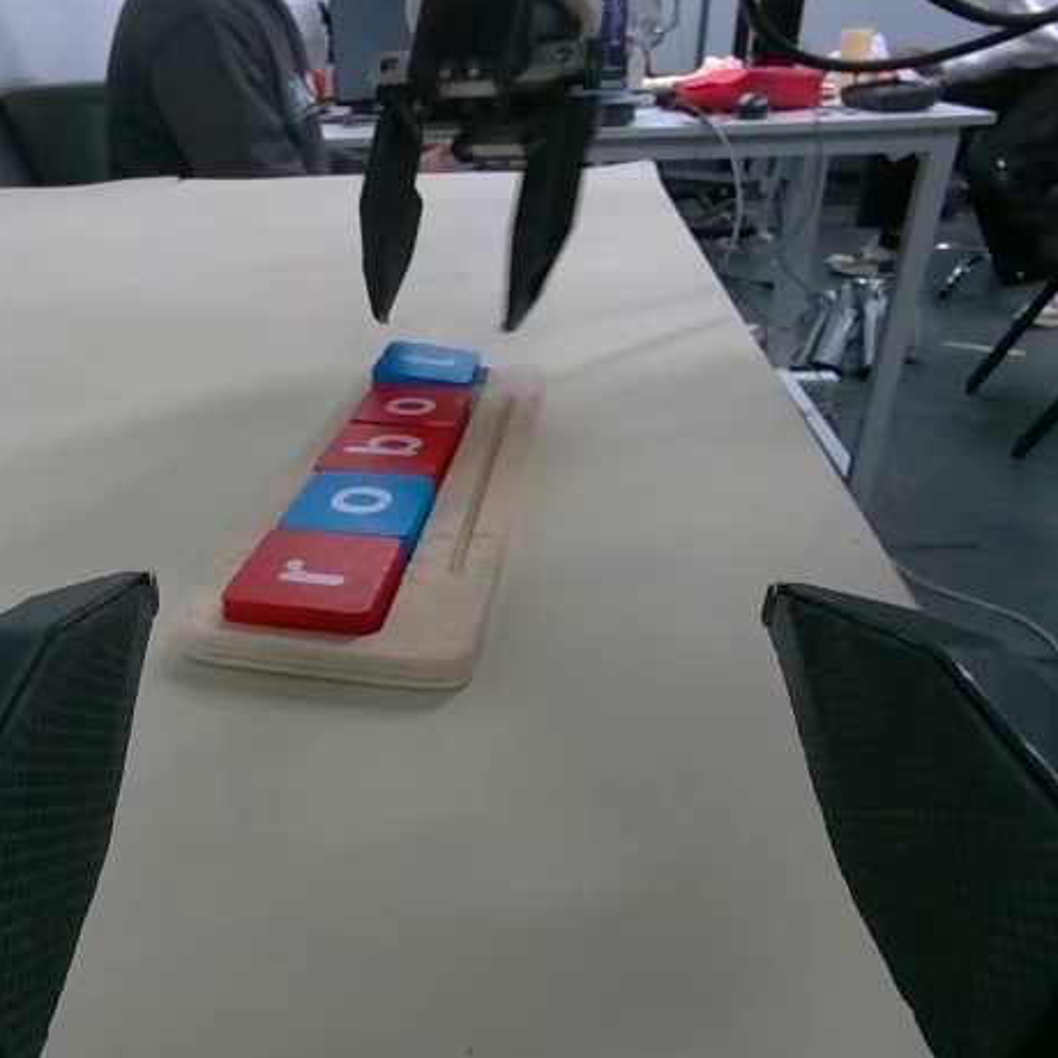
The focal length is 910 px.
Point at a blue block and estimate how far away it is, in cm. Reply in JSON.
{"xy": [339, 501], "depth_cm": 21.1}
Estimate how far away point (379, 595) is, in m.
0.177
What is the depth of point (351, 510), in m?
0.207
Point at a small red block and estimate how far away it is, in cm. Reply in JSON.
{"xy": [303, 582], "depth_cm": 18.2}
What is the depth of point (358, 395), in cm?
29.8
